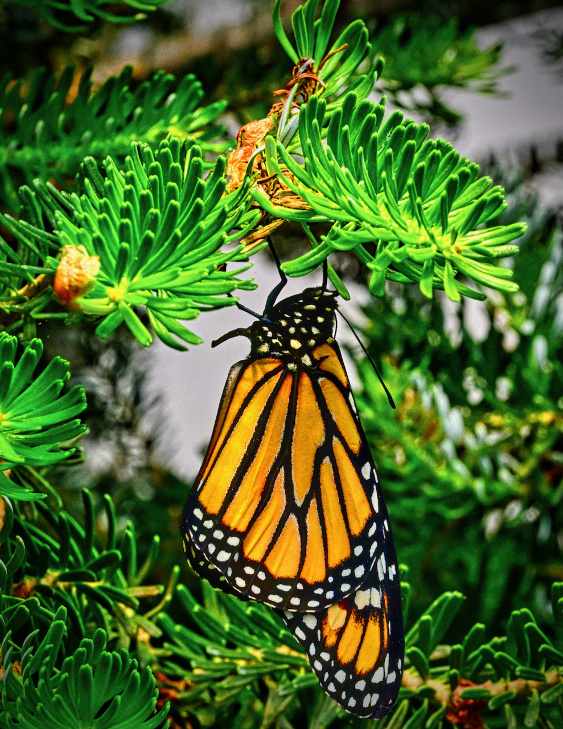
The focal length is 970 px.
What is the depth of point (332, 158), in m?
0.100
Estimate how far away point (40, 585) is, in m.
0.123
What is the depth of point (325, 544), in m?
0.128
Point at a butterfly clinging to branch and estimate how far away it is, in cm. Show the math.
Location: (302, 503)
Endpoints: (270, 296), (349, 710)
Span in the image = sqrt((349 - 270)**2 + (710 - 296)**2) = 421 px
True span ~ 5.5 cm
Depth = focal length * true span / span in the image = 970 * 5.5 / 421 = 12.7 cm
